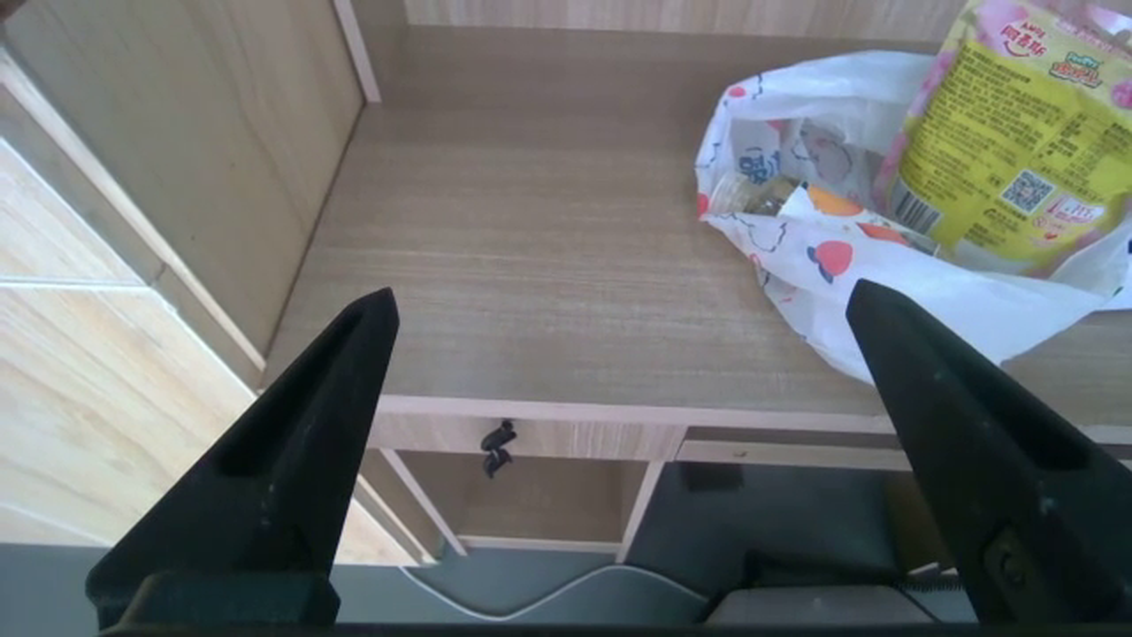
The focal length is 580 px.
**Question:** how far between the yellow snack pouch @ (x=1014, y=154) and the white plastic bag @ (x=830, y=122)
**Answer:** Approx. 16.7 centimetres.

